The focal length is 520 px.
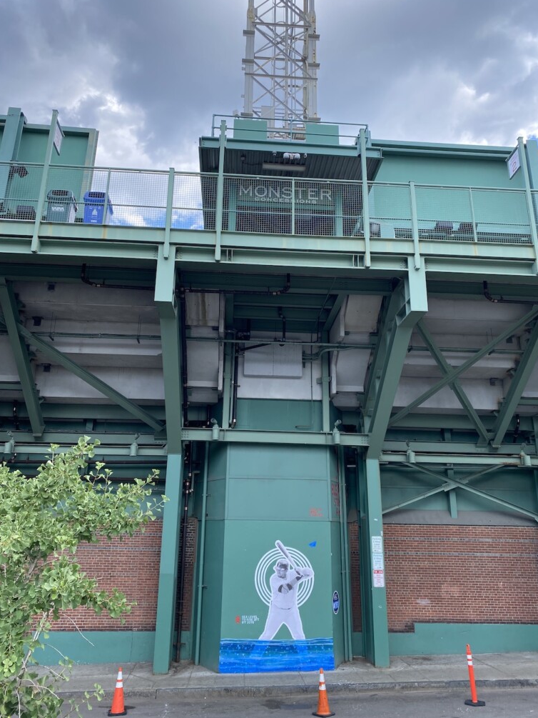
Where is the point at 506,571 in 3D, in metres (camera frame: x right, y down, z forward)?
(5.65, 5.05, 12.46)

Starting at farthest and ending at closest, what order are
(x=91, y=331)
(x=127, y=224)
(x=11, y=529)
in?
1. (x=91, y=331)
2. (x=127, y=224)
3. (x=11, y=529)

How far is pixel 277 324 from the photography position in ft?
39.7

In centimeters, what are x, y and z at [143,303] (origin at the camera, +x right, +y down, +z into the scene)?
(-257, -114, 1072)

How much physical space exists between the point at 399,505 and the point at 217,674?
205 inches

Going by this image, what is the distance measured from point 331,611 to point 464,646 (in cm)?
385

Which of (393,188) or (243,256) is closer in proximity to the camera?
(243,256)

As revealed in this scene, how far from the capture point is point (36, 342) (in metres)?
10.6

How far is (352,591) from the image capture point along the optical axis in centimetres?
1163

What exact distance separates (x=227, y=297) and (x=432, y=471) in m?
6.54

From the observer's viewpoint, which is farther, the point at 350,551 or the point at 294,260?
the point at 350,551

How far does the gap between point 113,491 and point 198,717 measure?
210 inches

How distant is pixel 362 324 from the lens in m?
11.1

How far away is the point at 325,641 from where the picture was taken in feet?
32.8

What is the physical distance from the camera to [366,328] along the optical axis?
11.2m

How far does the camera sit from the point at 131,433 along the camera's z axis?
11993 mm

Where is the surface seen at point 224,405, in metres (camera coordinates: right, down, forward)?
(-0.98, 1.02, 11.48)

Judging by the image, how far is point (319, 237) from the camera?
375 inches

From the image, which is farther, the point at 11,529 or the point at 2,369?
the point at 2,369

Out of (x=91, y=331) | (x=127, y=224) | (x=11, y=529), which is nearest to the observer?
(x=11, y=529)

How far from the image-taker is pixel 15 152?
11517 millimetres

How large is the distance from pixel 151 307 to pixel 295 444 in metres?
4.13

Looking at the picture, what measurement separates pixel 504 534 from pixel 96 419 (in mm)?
10135
